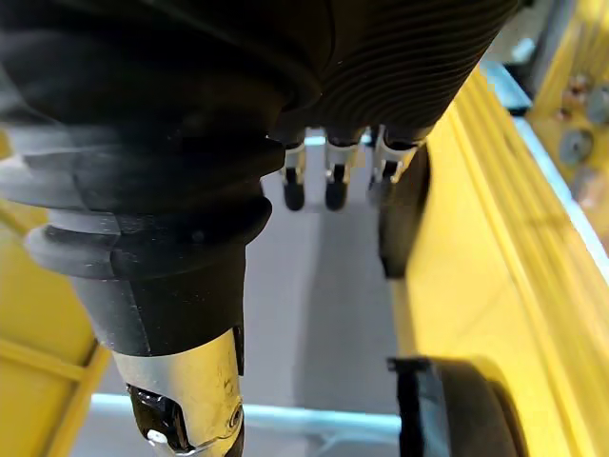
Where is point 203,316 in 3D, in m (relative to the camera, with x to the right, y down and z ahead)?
(-0.025, 0.021, 0.078)

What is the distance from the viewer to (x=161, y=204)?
0.06 meters

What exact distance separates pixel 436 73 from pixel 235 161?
0.194 feet

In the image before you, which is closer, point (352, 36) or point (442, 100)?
point (352, 36)

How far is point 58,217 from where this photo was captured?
0.192 ft

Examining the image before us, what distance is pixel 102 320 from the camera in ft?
0.24

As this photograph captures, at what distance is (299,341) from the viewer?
66.6cm

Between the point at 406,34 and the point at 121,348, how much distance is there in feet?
0.34

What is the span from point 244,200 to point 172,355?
49mm

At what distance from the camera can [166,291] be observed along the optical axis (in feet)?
0.23

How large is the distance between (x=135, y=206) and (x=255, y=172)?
2.5 centimetres

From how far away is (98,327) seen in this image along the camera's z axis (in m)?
0.07

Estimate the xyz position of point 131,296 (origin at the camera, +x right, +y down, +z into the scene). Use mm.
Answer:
(-40, 14, 70)

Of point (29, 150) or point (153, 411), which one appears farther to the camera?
point (153, 411)

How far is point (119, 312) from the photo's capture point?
0.236 feet

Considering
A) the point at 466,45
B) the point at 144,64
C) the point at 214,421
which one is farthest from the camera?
the point at 214,421

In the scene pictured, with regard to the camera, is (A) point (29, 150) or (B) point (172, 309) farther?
(B) point (172, 309)

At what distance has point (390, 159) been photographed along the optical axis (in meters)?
0.14

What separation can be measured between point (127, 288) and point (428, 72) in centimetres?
9.4

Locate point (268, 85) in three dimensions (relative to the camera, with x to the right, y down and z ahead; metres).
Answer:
(-0.006, -0.030, 0.057)

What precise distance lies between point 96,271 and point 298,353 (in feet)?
2.12

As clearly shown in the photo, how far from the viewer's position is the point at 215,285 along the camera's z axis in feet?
0.25

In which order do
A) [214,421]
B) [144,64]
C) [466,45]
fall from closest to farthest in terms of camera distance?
[144,64]
[466,45]
[214,421]
